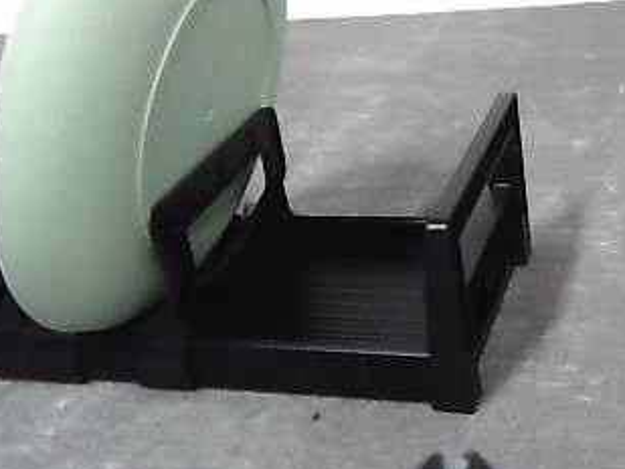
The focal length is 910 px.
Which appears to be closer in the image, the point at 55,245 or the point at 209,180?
the point at 55,245

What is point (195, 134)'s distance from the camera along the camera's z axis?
1.207 ft

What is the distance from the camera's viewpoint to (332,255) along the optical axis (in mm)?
437

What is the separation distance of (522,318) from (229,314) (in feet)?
0.417

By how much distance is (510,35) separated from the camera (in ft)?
2.302

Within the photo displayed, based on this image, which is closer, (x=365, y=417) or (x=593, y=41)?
(x=365, y=417)

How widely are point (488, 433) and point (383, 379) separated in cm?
4.7

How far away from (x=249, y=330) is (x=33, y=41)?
154mm

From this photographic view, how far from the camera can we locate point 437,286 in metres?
0.306

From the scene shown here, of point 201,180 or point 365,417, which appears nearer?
point 365,417

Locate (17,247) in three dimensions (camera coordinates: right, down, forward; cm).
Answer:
(-9.3, 0.5, 31.1)

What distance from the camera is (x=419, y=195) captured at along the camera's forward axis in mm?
495

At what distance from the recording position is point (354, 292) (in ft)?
1.331

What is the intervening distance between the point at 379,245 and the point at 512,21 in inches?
14.70

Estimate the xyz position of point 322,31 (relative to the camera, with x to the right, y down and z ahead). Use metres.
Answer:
(0.010, -0.173, 0.799)

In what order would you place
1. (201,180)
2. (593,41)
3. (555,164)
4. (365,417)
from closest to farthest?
(365,417) < (201,180) < (555,164) < (593,41)

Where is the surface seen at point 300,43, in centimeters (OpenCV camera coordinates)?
(-0.9, -15.7, 77.8)

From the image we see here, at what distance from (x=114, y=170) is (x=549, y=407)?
0.170m

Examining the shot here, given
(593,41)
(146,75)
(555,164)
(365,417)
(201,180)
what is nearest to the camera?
(146,75)

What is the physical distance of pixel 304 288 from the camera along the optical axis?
418mm

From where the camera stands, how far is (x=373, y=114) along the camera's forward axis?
61.1cm

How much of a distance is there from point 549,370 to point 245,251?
0.156 meters

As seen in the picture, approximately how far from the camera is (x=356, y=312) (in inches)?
15.43
